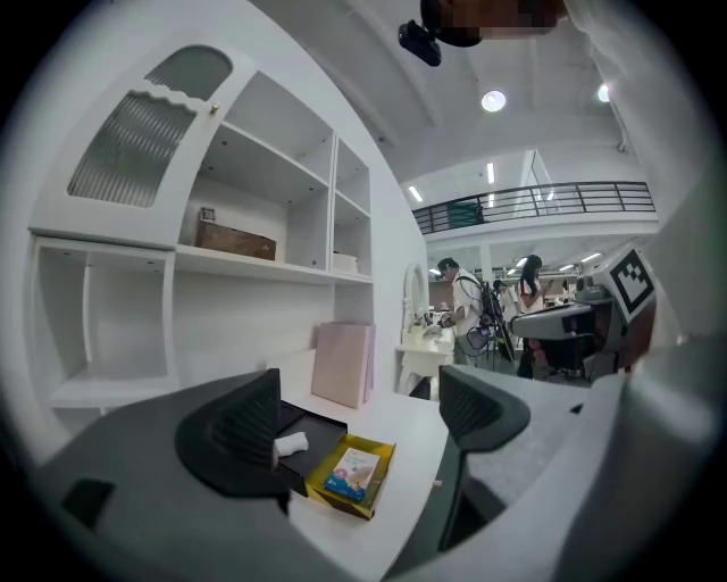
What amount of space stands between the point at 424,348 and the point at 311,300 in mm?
1058

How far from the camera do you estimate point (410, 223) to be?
201.7 centimetres

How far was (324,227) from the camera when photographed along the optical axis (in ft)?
1.772

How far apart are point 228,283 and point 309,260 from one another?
0.282 m

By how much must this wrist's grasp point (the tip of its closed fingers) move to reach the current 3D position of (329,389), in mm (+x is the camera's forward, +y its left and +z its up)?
(535, 145, -367)

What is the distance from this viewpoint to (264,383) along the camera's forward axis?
0.066 meters

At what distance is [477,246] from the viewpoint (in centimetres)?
354.3

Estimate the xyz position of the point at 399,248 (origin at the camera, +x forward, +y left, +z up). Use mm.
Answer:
(1635, -356, 394)

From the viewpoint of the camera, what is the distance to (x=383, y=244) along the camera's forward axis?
4.430 ft

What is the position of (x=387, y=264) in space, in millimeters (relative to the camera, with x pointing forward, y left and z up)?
(1397, -206, 200)

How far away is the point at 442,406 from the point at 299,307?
0.719 m

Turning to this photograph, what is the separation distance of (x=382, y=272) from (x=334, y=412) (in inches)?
38.88

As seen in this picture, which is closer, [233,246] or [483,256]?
[233,246]

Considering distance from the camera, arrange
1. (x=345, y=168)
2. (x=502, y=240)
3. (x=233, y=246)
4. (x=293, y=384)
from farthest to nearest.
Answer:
1. (x=502, y=240)
2. (x=345, y=168)
3. (x=293, y=384)
4. (x=233, y=246)

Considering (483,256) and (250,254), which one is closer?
(250,254)

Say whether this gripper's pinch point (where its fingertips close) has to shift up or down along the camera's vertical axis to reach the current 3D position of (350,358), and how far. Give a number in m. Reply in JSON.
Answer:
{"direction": "down", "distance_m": 0.227}

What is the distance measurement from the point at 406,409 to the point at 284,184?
92.7 centimetres

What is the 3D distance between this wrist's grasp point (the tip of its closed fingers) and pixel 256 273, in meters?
0.486

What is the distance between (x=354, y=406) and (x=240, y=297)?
577 millimetres

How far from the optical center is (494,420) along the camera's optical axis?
41 millimetres

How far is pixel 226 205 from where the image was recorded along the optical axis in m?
0.444

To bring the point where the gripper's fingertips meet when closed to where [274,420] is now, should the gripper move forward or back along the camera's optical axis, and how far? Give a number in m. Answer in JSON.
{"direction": "back", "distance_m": 0.042}

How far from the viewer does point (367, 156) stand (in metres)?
1.269

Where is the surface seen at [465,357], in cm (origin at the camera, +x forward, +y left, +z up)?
(155.6, -106.3, -72.1)

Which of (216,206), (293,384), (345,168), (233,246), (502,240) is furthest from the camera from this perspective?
(502,240)

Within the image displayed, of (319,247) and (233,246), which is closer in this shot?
(233,246)

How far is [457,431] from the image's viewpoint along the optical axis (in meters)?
0.061
